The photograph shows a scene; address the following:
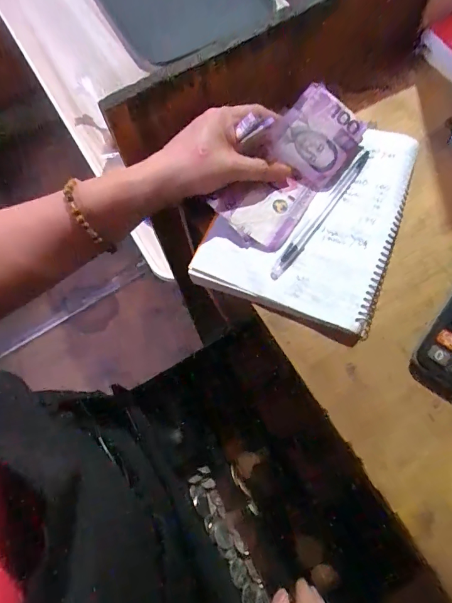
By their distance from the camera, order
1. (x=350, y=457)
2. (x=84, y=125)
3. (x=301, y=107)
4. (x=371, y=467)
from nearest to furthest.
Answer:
1. (x=371, y=467)
2. (x=301, y=107)
3. (x=350, y=457)
4. (x=84, y=125)

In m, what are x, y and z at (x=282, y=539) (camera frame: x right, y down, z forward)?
(0.058, 0.244, 0.393)

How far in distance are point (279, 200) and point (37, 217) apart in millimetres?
203

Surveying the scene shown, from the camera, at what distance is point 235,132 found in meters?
0.32

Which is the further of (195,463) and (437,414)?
(195,463)

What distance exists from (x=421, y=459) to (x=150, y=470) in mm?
263

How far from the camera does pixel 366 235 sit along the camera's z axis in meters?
0.33

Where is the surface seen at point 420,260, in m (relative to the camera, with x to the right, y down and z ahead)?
(0.166, -0.035, 0.325)

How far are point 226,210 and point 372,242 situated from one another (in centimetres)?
12.8

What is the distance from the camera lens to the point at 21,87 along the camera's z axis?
2.355ft

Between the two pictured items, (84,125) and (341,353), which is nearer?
(341,353)

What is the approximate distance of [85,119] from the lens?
0.82 m

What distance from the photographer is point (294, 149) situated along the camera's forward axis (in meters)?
0.33

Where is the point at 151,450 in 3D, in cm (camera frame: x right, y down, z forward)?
(-7.9, 15.8, 40.5)

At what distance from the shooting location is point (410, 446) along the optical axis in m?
0.27

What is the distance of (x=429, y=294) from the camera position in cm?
31.1

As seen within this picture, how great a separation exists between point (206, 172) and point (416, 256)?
19.1cm

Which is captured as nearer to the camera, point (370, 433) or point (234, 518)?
point (370, 433)

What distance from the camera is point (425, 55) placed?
15.96 inches

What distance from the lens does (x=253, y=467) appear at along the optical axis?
0.41 metres

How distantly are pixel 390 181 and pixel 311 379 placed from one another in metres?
0.19

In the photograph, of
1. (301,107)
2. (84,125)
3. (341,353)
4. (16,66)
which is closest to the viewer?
(341,353)

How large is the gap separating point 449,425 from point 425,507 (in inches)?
2.26
